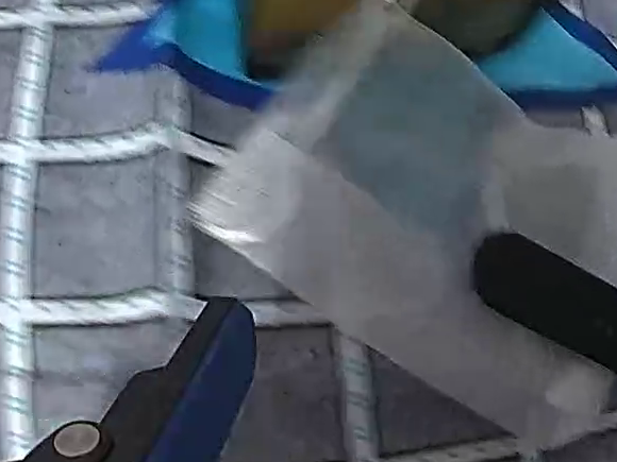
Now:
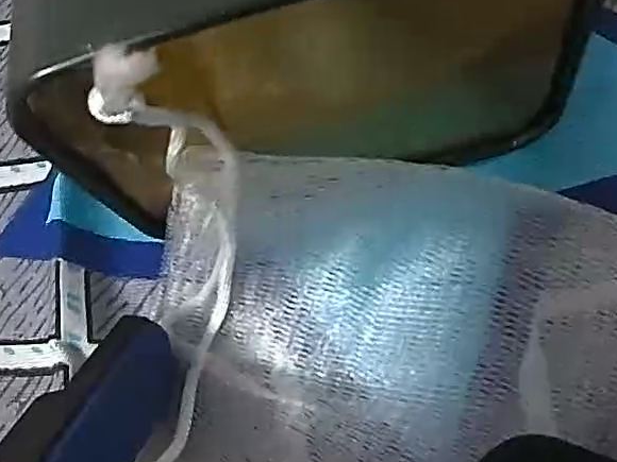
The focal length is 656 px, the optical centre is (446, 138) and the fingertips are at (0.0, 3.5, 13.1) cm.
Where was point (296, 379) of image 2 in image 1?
[365, 169]
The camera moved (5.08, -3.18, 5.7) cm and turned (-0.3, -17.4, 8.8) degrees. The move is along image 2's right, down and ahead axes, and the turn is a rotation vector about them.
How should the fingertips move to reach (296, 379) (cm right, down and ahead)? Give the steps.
In image 1: (365, 169)
Lens distortion: large, but it has little effect on this depth
Without the rotation = (365, 169) rotated by (0.3, 17.4, -8.8) degrees = (571, 162)
Shift in x = 571 - 296 = 275 px
Pixels from centre = 571 - 446 = 125 px
Depth = (focal length * move right - pixels from centre * move ahead) / shift = (656 * 5.08 - 125 * 5.7) / 275 = (3332.48 - 712.5) / 275 = 2619.98 / 275 = 9.5 cm
Right of the camera: about -2.3 cm
Down from the camera: about 3.8 cm
Offset = (right, down, depth) - fingertips = (-2.3, 3.8, 9.5) - (0.0, 3.5, 13.1) = (-2.3, 0.3, -3.6) cm
Would the fingertips close on that exact spot? maybe
